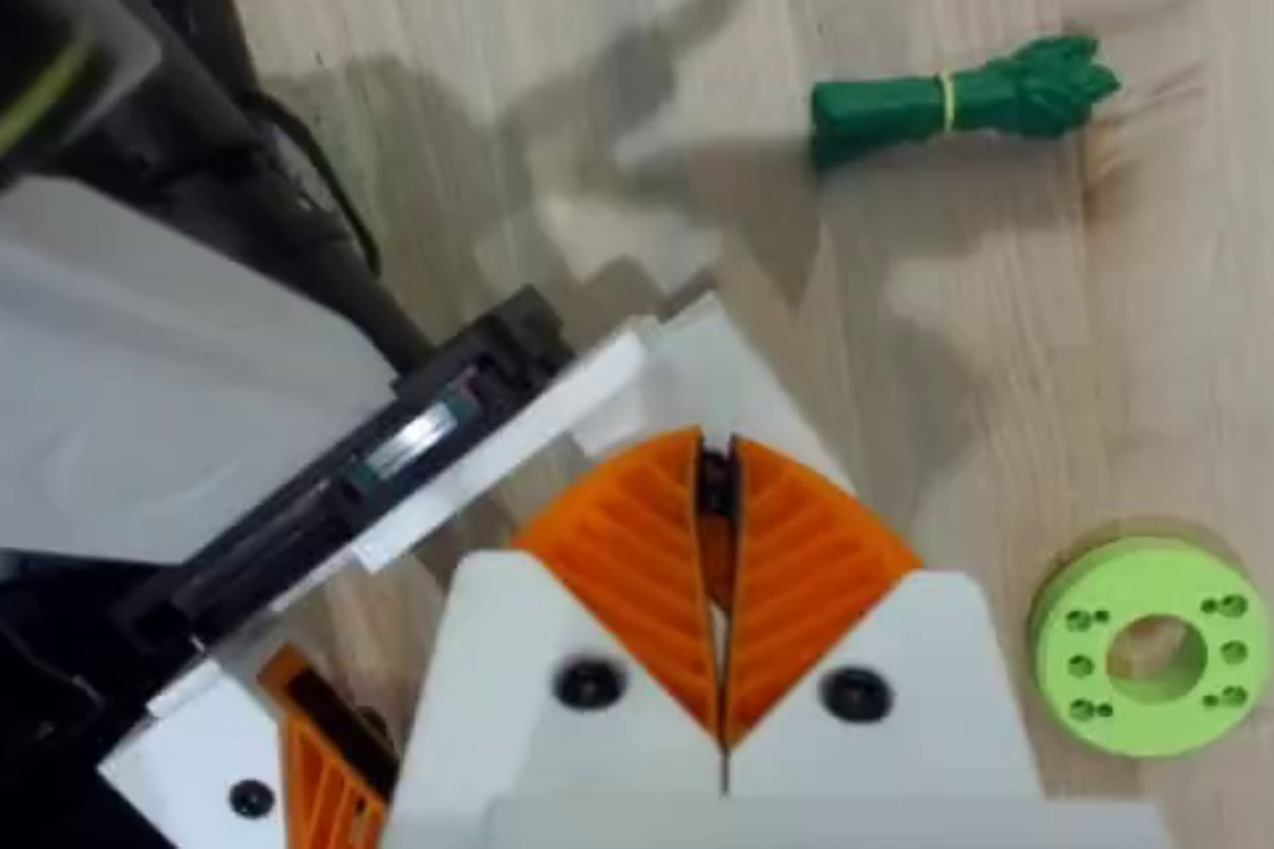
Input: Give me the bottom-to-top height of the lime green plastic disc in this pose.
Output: 22 millimetres
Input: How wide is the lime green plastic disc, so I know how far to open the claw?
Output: 89 millimetres
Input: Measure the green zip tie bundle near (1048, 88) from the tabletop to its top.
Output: 24 millimetres
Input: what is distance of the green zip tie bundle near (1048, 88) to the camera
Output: 325 millimetres
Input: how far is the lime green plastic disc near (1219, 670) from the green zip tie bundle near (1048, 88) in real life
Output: 229 millimetres
